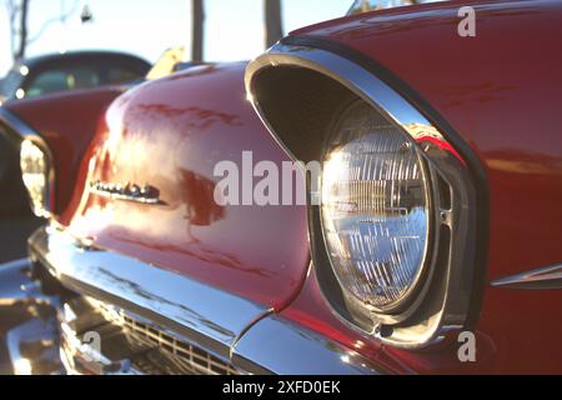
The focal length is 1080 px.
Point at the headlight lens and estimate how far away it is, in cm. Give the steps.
Position in the image: (374, 209)
Edge pixels: (361, 101), (386, 309)
Apparent size = √((386 - 361)² + (309 - 101)²) = 209 px
Real size ≈ 18.8 cm
Depth = focal length × real size / apparent size = 1080 × 18.8 / 209 = 97.1 cm
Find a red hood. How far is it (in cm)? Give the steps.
Position in the image: (185, 181)
Edge pixels: (125, 94), (280, 304)
Apparent size = √((280 - 125)² + (304 - 94)²) = 261 px
Real size ≈ 30.3 cm
Depth = focal length × real size / apparent size = 1080 × 30.3 / 261 = 125.4 cm
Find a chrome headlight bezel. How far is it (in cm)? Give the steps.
Position in the image: (438, 155)
Edge pixels: (296, 38), (468, 328)
Apparent size = √((468 - 296)² + (328 - 38)²) = 337 px
Real size ≈ 28.9 cm
Depth = focal length × real size / apparent size = 1080 × 28.9 / 337 = 92.6 cm
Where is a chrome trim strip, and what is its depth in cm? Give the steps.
Position in the image: (194, 313)
Edge pixels: (33, 245), (377, 373)
Apparent size = √((377 - 33)² + (373 - 245)²) = 367 px
Real size ≈ 39.1 cm
Depth = focal length × real size / apparent size = 1080 × 39.1 / 367 = 115.1 cm
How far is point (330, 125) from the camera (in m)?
1.02
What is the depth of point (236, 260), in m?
1.16
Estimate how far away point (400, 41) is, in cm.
93.9
